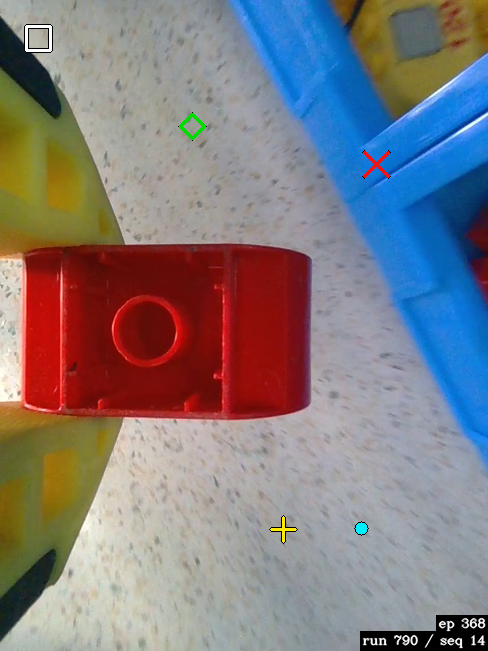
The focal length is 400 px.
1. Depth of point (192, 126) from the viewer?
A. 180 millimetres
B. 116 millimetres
A. 180 millimetres
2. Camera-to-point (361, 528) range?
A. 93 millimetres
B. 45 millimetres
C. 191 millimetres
C. 191 millimetres
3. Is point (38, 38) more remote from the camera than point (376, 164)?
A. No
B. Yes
B. Yes
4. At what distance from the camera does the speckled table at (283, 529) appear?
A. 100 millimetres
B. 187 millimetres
B. 187 millimetres
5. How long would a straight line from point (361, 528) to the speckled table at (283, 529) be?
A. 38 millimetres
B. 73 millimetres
A. 38 millimetres
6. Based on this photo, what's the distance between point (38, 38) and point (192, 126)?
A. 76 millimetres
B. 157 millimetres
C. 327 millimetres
A. 76 millimetres
